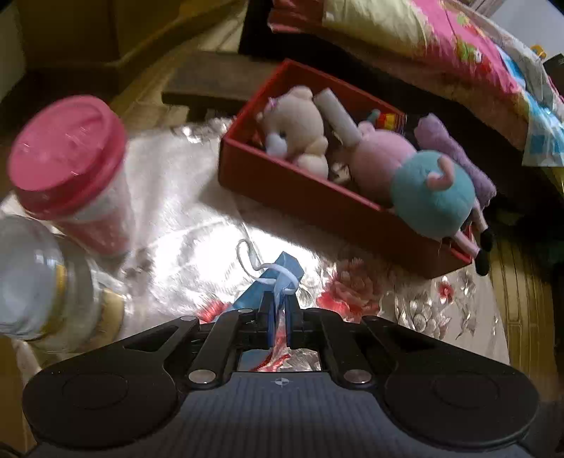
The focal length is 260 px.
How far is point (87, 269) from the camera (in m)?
0.129
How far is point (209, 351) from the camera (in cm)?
7.2
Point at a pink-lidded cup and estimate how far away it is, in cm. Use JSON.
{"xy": [65, 162], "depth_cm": 9.5}
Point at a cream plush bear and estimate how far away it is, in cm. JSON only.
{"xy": [290, 121], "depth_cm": 22.7}
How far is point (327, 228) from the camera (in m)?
0.274
